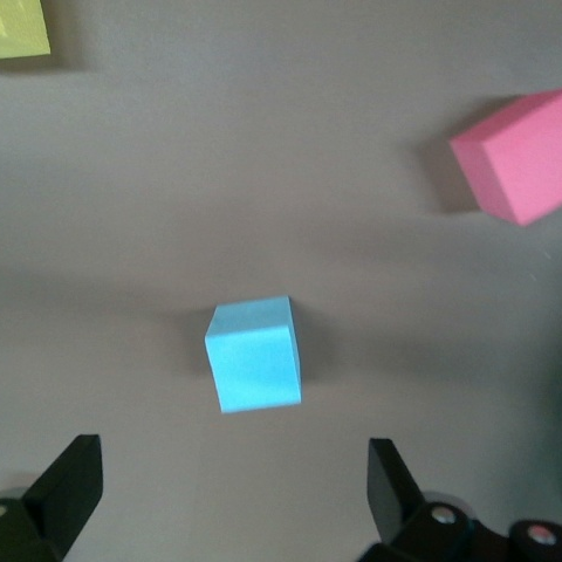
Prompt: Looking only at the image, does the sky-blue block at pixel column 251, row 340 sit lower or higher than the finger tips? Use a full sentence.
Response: In the image, the sky-blue block at pixel column 251, row 340 appears higher than the finger tips.

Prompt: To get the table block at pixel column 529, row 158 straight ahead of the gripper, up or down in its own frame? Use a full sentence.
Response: To aim directly at the table block at pixel column 529, row 158, the end effector must shift, in its own frame, up.

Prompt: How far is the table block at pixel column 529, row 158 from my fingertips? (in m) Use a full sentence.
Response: The distance from the fingertips to the table block at pixel column 529, row 158 is 0.240 metres.

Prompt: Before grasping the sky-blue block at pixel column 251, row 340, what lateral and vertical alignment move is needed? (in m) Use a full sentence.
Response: The horizontal and vertical correction to target the sky-blue block at pixel column 251, row 340 is 0.000 metres to the right and 0.004 metres up.

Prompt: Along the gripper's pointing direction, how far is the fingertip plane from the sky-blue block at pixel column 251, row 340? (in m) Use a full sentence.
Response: For the fingertips to be even with the sky-blue block at pixel column 251, row 340, the arm must advance 0.145 metres.

